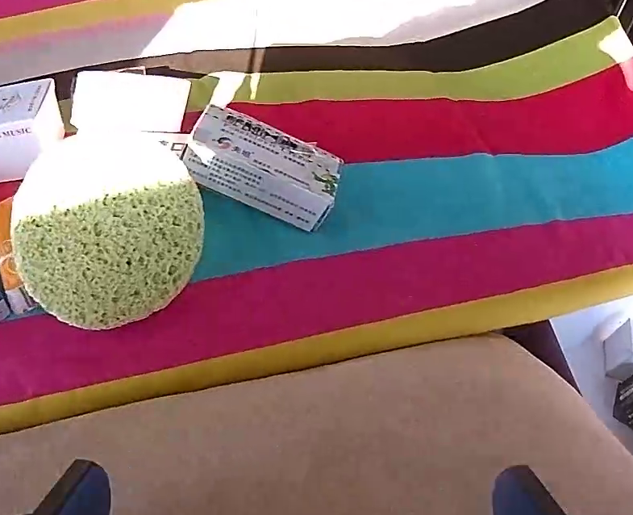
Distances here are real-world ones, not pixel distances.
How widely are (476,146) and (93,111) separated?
0.240m

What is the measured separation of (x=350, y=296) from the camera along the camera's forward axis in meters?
0.222

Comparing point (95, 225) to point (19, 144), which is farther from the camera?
point (19, 144)

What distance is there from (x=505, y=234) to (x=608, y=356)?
24.3 centimetres

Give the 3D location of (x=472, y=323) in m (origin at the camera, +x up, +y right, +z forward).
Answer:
(-0.030, 0.075, 0.230)

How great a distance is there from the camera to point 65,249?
16.8 centimetres

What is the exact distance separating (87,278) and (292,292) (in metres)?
0.089

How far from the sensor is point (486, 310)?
0.234 meters

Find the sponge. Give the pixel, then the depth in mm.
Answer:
(107, 230), 177 mm

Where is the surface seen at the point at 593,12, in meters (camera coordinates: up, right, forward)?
(0.235, 0.254, 0.368)

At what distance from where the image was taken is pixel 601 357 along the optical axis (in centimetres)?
41.2

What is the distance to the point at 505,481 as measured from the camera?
0.321 ft

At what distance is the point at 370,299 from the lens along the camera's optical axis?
223mm

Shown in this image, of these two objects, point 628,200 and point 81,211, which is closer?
point 81,211

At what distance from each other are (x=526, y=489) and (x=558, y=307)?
0.617 feet

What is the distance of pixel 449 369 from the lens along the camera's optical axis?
0.205m

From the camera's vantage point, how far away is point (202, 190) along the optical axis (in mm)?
249

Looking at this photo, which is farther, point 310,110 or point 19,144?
point 310,110
